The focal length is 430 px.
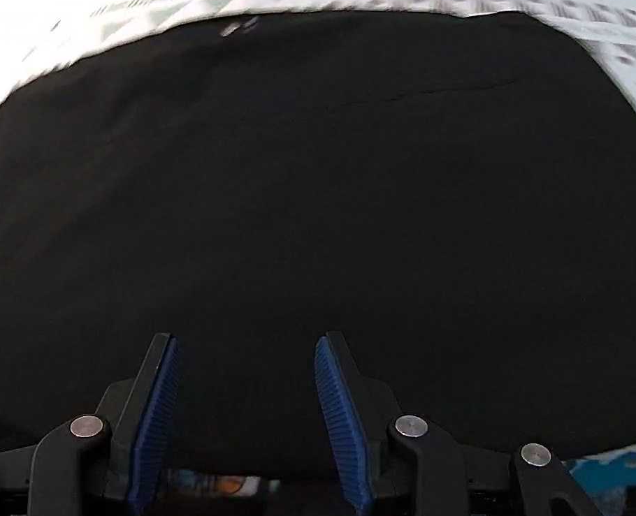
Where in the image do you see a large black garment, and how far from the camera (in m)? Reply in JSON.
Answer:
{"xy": [310, 188], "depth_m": 0.236}

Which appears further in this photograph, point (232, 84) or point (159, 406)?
point (232, 84)

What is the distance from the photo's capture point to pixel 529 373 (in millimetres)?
172

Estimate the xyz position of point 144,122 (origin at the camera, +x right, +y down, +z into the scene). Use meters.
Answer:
(-0.128, -0.102, 0.291)

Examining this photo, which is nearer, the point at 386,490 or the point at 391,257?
the point at 386,490

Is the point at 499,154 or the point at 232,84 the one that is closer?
the point at 499,154

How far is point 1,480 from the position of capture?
0.056 metres

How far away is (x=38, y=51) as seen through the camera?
464mm

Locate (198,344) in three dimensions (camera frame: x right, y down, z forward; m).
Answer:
(-0.057, 0.042, 0.198)

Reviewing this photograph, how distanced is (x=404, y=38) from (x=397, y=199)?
0.536ft

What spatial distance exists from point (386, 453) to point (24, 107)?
407mm

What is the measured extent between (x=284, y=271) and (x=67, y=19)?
60.5 centimetres

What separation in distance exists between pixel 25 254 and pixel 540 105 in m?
0.359

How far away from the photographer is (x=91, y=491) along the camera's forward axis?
0.059 meters

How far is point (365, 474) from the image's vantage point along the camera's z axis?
0.235ft

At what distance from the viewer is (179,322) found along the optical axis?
0.203 metres

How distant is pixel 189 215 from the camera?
237mm

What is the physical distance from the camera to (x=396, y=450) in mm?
76
